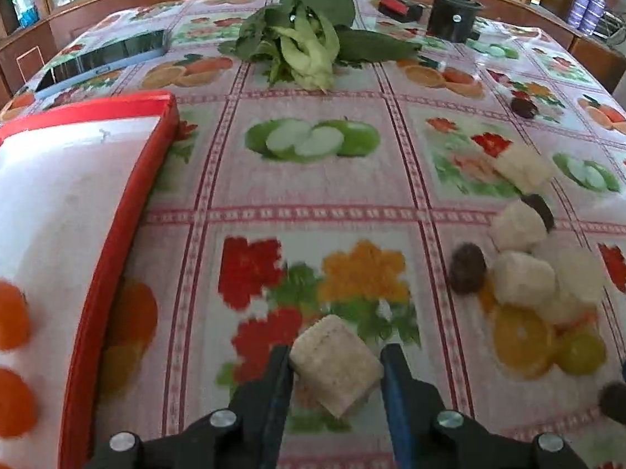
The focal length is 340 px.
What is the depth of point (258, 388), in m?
0.09
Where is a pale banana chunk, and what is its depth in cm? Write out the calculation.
Location: (334, 360)
Endpoints: (304, 330), (363, 399)
Apparent size = √((363 − 304)² + (399 − 330)²) = 91 px
Physical size ≈ 2.9 cm
Distance = focal length × physical size / apparent size = 340 × 2.9 / 91 = 10.8 cm
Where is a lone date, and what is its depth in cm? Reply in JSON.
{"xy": [523, 106], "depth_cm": 25.2}
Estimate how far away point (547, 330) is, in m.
0.15
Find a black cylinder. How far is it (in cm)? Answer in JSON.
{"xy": [454, 14], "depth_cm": 31.8}
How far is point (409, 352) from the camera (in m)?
0.14
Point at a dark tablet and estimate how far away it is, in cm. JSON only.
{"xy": [111, 52], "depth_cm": 26.5}
